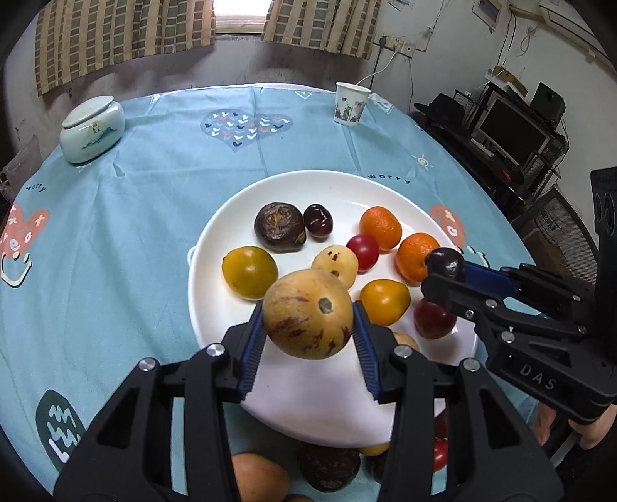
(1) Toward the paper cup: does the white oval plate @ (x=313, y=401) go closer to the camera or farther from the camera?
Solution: Farther.
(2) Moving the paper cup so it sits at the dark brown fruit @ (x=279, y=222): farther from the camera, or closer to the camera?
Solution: Closer.
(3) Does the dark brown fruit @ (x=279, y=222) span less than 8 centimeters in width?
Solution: Yes.
